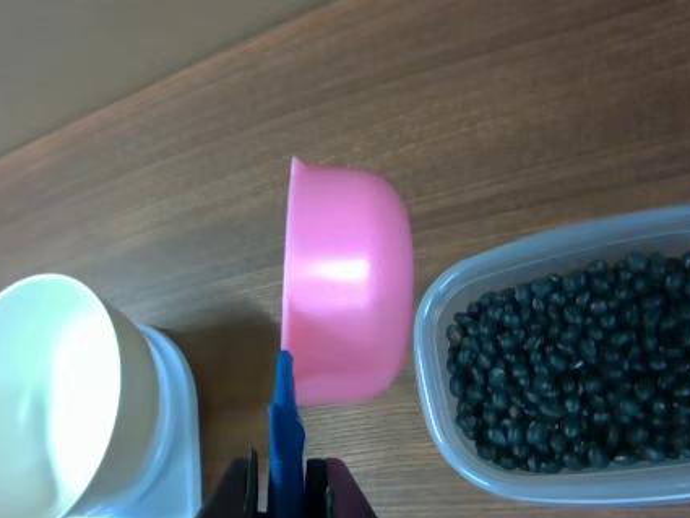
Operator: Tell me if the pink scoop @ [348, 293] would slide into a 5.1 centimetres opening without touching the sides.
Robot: yes
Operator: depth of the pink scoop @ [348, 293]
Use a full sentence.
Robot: The camera sees the pink scoop @ [348, 293] at a depth of 5.0 inches.
